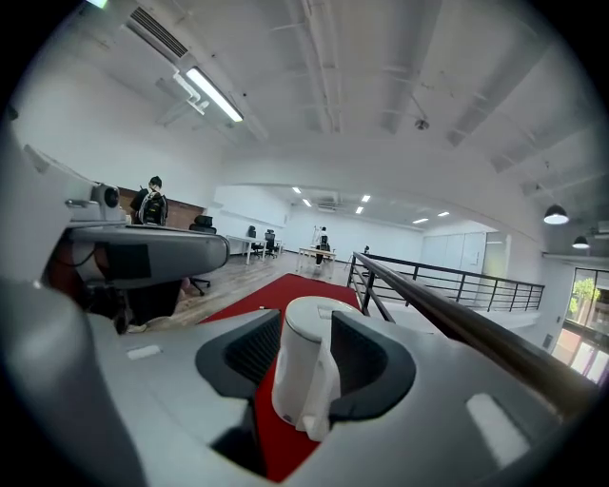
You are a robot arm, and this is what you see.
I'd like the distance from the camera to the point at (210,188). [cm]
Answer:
Close to 295.8 cm.
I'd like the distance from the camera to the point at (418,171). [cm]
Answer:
Close to 208.1 cm.
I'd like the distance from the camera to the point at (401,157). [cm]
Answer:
Close to 214.0 cm.
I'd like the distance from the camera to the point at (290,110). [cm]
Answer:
Close to 200.7 cm.
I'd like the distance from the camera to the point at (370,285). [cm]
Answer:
Close to 109.1 cm.
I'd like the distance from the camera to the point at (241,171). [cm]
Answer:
Close to 290.5 cm.
